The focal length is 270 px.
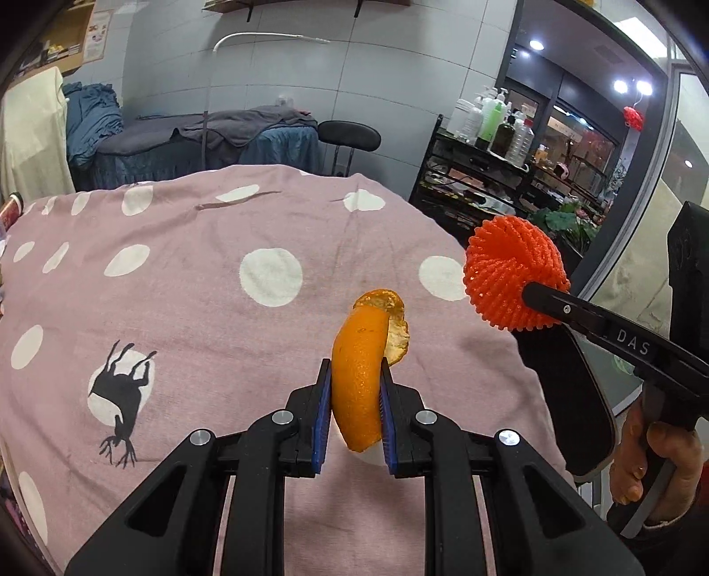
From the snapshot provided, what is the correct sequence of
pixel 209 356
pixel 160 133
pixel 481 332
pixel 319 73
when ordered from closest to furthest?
pixel 209 356
pixel 481 332
pixel 160 133
pixel 319 73

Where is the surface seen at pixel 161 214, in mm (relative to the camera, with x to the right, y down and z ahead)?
(-284, -121, 310)

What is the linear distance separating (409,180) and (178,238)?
123.7cm

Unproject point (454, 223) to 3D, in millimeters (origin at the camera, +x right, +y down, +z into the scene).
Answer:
(280, -209, 720)

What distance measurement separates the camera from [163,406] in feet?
0.448

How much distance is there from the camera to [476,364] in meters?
0.211

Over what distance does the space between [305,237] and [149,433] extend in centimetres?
25.7

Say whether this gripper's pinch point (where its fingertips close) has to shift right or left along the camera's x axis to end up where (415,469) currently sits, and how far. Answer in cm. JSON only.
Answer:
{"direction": "right", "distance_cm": 1.7}

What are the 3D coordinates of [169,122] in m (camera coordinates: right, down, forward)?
(-1.056, -0.990, 1.023)

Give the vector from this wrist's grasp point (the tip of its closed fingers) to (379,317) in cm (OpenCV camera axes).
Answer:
(1.2, -2.5, 0.0)

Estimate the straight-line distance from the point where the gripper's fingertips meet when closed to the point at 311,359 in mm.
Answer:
101

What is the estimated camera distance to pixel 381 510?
0.118 metres

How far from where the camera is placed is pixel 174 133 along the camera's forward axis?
0.681 m

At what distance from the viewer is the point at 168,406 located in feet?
0.453

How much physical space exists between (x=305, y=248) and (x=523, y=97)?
4676 millimetres

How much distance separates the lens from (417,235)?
34.2 cm

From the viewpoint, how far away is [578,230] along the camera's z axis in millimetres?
1662

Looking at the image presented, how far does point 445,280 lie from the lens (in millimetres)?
294

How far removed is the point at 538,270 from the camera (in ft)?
0.490

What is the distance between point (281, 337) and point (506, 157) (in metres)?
0.894

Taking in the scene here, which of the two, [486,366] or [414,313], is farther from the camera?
[414,313]

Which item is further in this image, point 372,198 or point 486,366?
point 372,198

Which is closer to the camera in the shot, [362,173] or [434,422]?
[434,422]

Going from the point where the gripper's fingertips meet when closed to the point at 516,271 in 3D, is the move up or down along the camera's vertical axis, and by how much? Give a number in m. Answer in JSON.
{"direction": "up", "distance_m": 0.052}

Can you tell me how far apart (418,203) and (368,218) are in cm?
45.4

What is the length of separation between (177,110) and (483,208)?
2.109 meters

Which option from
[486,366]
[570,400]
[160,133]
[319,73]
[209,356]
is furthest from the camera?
[319,73]
